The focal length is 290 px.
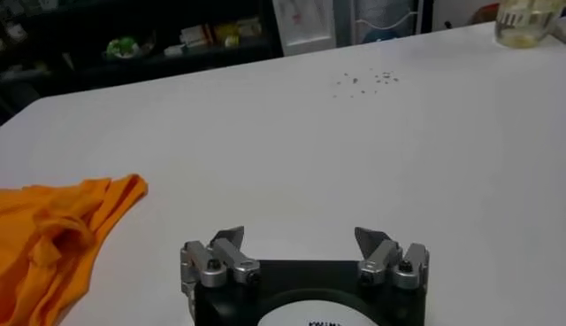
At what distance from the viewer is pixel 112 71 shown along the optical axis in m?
1.882

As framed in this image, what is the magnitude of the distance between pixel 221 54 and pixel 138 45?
571mm

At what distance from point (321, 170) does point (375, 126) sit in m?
0.113

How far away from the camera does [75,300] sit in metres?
0.316

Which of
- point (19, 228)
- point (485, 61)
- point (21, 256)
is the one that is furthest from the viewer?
point (485, 61)

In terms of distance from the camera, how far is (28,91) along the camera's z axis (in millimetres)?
2451

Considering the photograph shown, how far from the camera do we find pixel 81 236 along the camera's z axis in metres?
0.364

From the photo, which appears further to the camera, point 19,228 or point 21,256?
point 19,228

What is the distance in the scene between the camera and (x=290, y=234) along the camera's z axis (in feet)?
1.051

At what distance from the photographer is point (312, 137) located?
433mm

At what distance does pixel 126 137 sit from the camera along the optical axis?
548 mm

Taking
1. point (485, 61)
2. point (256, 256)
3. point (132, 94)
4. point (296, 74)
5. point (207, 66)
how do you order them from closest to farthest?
point (256, 256)
point (485, 61)
point (296, 74)
point (132, 94)
point (207, 66)

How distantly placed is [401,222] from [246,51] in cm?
162.3

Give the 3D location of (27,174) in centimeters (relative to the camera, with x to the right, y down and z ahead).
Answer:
(-47.5, 2.0, 52.7)

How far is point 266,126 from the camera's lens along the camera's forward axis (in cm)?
47.9

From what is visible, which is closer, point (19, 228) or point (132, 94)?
point (19, 228)

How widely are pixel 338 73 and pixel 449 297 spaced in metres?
0.425

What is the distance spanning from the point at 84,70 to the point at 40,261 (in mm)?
2084

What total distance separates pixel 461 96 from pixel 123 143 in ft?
1.900

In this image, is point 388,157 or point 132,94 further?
point 132,94

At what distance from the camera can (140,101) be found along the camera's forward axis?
65.5 cm

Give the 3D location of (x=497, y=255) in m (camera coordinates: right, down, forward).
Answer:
(0.190, 0.082, 0.259)

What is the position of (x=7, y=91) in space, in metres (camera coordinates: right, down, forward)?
(-2.266, -0.588, 2.340)
